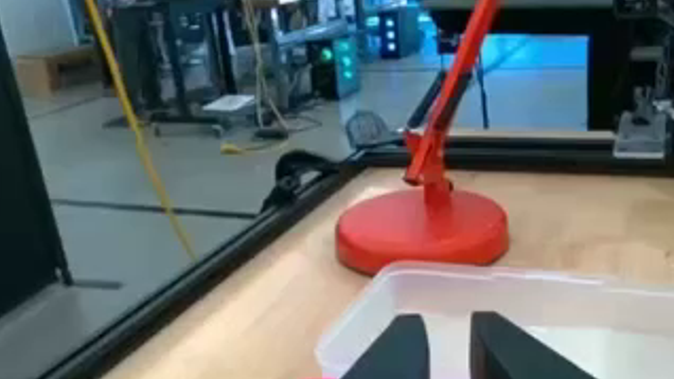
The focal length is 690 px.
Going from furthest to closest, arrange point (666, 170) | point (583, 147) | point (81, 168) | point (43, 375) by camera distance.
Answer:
1. point (81, 168)
2. point (583, 147)
3. point (666, 170)
4. point (43, 375)

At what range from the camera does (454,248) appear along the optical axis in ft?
1.787

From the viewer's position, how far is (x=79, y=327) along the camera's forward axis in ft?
7.821

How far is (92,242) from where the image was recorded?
122.95 inches

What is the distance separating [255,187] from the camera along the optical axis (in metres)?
3.533

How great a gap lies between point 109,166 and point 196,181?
2.575 feet

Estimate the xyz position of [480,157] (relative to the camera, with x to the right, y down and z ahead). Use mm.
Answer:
(168, -37, 798)

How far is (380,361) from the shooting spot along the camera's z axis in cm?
8.6

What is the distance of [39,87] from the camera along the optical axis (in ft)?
17.794

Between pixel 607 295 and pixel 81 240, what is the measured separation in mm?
3040

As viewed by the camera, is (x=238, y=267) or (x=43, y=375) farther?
(x=238, y=267)

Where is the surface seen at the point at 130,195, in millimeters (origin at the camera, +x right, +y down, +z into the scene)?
(-1080, 36, 3674)

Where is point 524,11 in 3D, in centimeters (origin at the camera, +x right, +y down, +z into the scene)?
(32.9, -31.1, 119.1)

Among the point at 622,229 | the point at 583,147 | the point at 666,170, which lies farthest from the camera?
the point at 583,147

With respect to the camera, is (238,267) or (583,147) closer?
(238,267)

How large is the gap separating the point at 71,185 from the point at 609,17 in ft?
11.342

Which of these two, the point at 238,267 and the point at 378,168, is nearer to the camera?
the point at 238,267

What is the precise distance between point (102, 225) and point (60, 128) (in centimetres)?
224.1

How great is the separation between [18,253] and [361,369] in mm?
2776

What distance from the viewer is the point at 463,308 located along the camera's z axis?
0.475m

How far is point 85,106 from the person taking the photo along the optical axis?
5.398 metres

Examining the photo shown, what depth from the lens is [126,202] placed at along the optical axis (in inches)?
140.25

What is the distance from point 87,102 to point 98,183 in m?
1.768
